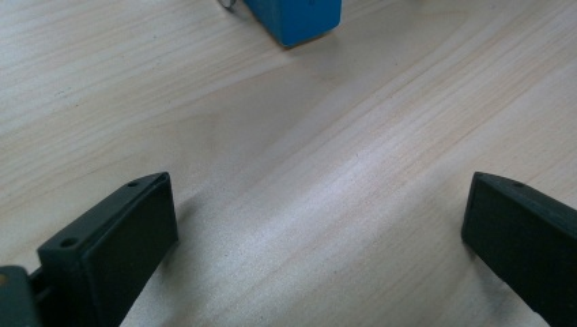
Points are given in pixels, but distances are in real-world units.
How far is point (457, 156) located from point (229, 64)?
0.335 ft

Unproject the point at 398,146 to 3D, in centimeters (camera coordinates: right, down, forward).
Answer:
(4.2, -0.7, 11.4)

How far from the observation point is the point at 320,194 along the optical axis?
10.5 centimetres

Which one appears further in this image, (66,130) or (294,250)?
(66,130)

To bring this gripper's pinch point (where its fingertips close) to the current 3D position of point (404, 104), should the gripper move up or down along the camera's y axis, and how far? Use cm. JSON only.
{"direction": "up", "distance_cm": 3.2}

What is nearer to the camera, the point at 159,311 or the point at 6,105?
the point at 159,311

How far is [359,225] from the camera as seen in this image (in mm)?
101

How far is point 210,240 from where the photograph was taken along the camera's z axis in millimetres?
98

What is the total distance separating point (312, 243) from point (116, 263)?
5.7 cm

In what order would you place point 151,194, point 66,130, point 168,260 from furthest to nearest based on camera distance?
point 66,130 > point 168,260 > point 151,194

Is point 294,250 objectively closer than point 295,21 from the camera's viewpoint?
Yes

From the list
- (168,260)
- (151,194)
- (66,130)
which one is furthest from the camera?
(66,130)

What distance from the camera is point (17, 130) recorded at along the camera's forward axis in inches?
4.61

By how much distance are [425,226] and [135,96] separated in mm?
125

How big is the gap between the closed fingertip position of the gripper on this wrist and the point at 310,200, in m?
0.01

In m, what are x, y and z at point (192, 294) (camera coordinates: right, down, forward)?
(-0.030, 0.041, 0.091)

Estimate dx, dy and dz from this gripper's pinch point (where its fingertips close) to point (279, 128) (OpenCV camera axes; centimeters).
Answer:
(-1.3, -2.1, 0.4)

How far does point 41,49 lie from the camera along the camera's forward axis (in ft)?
0.45

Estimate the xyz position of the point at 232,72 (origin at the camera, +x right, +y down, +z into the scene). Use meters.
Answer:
(-0.025, -0.040, 0.130)

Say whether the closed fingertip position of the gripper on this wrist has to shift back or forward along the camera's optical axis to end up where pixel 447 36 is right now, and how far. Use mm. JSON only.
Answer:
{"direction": "forward", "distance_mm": 27}

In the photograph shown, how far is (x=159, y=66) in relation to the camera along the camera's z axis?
0.13 meters

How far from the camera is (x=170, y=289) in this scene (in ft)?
0.30

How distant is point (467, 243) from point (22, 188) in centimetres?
15.7

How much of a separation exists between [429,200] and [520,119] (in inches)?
2.25

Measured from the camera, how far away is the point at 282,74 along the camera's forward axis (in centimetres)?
13.0

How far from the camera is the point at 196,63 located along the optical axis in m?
0.13

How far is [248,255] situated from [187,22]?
0.12m
